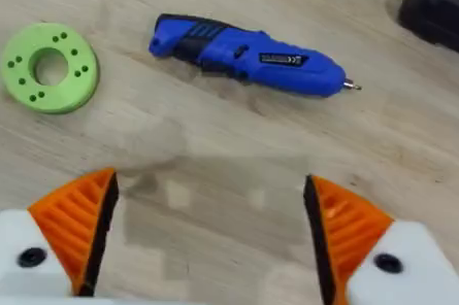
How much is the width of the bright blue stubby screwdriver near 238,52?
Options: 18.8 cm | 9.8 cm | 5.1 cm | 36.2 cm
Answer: 5.1 cm
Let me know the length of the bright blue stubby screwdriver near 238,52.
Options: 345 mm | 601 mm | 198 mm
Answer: 198 mm
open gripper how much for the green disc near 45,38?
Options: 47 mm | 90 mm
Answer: 90 mm
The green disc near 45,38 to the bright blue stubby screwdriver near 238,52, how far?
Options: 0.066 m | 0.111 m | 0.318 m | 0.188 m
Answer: 0.188 m
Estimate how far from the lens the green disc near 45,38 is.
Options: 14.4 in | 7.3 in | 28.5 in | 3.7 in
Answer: 14.4 in
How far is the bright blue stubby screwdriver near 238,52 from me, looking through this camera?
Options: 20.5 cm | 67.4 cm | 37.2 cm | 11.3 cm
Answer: 37.2 cm
